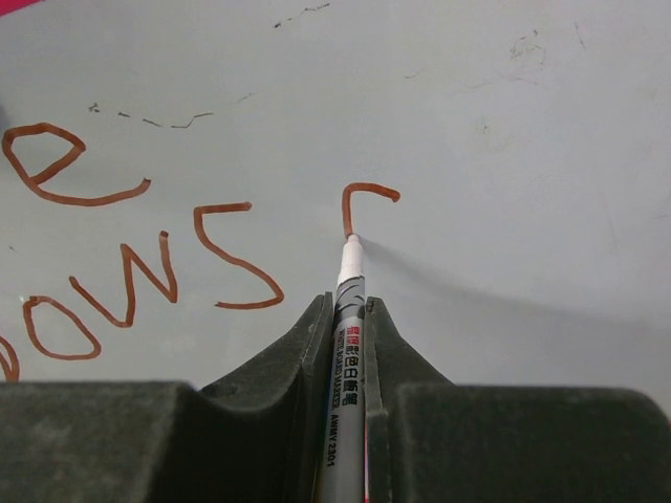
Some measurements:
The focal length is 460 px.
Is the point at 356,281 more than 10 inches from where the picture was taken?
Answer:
No
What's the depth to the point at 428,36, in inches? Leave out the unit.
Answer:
5.8
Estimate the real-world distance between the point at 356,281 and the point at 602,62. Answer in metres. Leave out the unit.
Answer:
0.114
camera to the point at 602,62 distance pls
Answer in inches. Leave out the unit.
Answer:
5.9
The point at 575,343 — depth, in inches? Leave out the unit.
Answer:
8.5
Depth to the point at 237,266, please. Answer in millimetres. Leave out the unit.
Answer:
196
